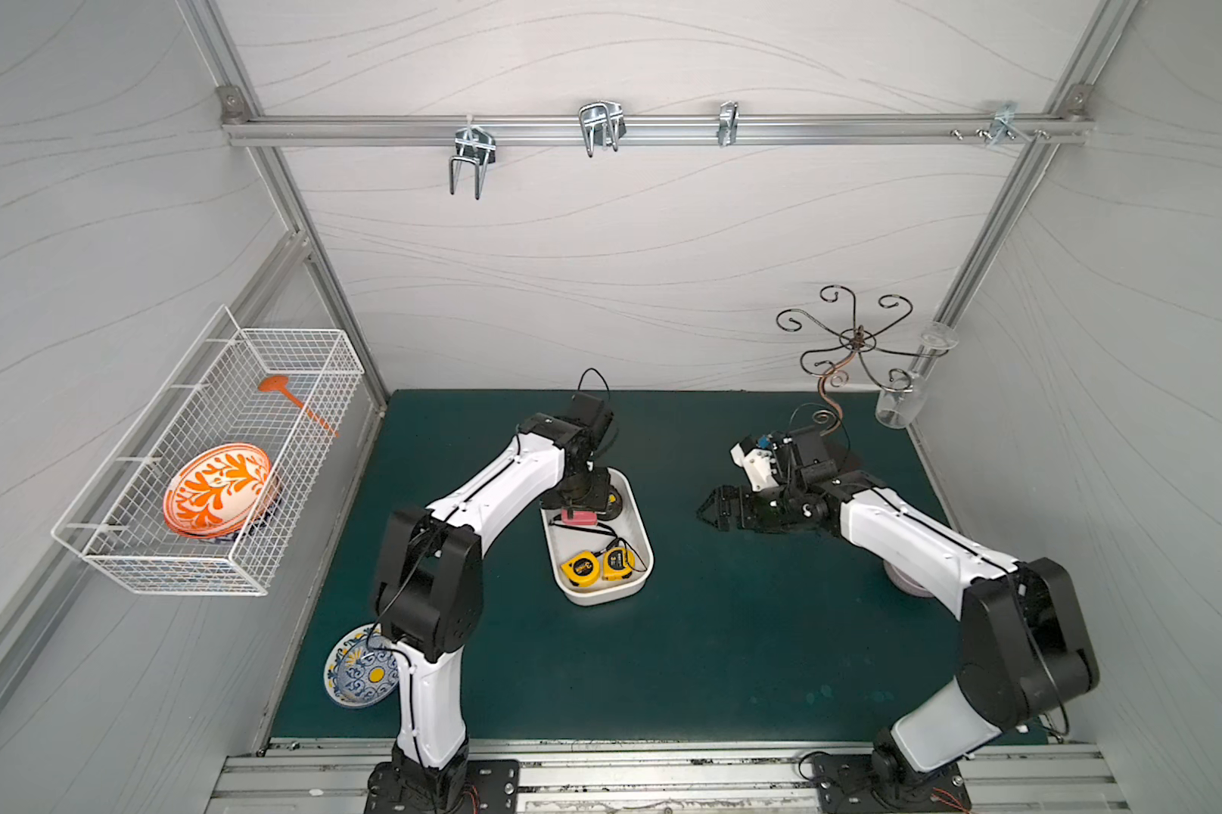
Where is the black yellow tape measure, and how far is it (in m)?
(618, 562), 0.941 m
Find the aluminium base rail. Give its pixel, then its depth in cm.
(561, 778), 76.9 cm
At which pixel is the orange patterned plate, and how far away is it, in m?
(222, 492), 0.650 m
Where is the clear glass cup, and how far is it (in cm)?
(904, 394), 92.2 cm
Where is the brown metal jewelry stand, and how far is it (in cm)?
(829, 359), 82.7 cm
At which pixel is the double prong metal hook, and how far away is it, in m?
(476, 144), 0.797 m
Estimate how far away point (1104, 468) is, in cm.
77.4
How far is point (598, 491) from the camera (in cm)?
83.6
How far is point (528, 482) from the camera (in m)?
0.611
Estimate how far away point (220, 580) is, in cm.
57.6
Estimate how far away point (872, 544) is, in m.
0.601
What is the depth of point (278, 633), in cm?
87.9
